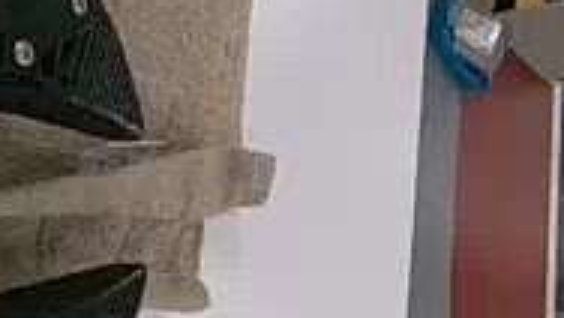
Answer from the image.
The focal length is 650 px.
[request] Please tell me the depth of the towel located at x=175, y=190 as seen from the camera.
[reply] Approx. 0.23 m.
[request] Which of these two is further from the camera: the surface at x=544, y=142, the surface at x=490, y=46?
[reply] The surface at x=544, y=142.
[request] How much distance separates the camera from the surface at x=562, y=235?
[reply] Approx. 2.86 m.
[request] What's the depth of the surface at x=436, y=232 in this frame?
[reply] Approx. 1.98 m.
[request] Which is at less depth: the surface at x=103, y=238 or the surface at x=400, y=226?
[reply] The surface at x=103, y=238.
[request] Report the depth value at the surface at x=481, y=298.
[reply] Approx. 2.19 m.
